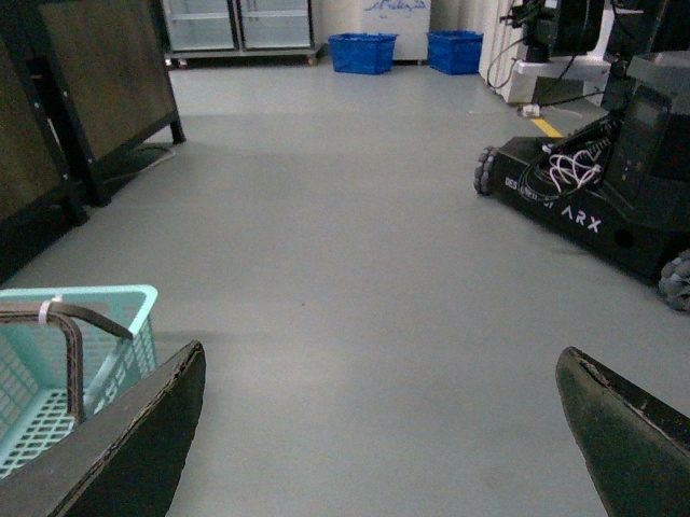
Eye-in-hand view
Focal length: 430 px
[request] farther from camera: pixel column 65, row 462 than pixel column 584, row 368? Reply YES or NO.
[reply] NO.
[request] How long would a straight line from pixel column 597, row 373 to pixel column 193, row 351 be (centimetres)?
[reply] 8.4cm.
[request] camera to pixel column 590, row 227 distance pls
(in centimetres)
[reply] 107.3cm.
[request] What's the camera depth reading for pixel column 597, row 373 (centimetres)?
[reply] 8.6cm.
